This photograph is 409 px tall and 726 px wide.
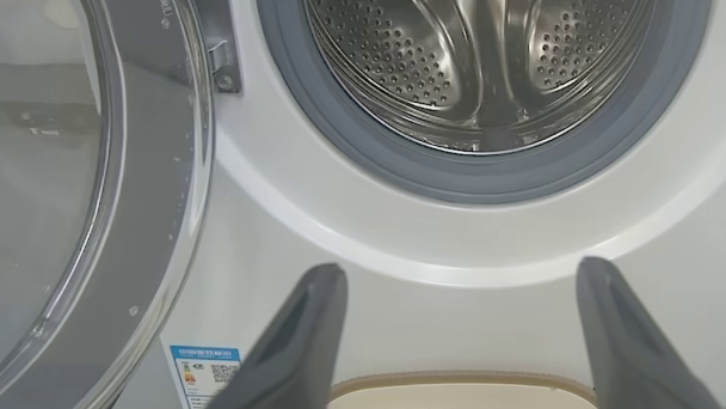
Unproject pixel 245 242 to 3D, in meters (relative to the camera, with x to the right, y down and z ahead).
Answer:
(-0.094, 0.031, 0.516)

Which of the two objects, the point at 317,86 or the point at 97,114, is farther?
the point at 317,86

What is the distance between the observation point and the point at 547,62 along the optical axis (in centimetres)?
46.0

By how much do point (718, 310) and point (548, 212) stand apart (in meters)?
0.190

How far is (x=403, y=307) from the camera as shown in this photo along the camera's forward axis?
1.763ft

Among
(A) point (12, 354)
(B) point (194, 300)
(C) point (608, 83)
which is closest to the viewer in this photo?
(A) point (12, 354)

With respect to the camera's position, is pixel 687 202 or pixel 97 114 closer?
pixel 97 114

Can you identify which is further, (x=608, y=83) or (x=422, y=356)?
(x=422, y=356)

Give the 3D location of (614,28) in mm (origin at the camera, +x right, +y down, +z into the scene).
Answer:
(192, -135, 422)

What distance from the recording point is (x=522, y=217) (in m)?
0.494

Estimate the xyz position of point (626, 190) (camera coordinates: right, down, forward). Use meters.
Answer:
(0.220, -0.010, 0.465)

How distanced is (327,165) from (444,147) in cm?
9.6

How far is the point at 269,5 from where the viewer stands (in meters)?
0.422

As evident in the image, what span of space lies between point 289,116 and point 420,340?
23.9cm

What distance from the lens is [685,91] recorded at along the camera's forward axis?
1.364 ft

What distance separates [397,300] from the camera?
1.750ft

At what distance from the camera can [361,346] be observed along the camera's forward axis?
1.854ft

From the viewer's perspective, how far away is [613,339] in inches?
3.21

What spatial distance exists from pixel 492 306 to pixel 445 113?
179 millimetres

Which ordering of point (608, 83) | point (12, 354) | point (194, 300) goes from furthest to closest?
point (194, 300), point (608, 83), point (12, 354)

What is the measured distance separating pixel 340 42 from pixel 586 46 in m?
0.192

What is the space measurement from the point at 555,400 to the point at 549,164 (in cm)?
21.9

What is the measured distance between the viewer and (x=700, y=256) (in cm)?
46.8
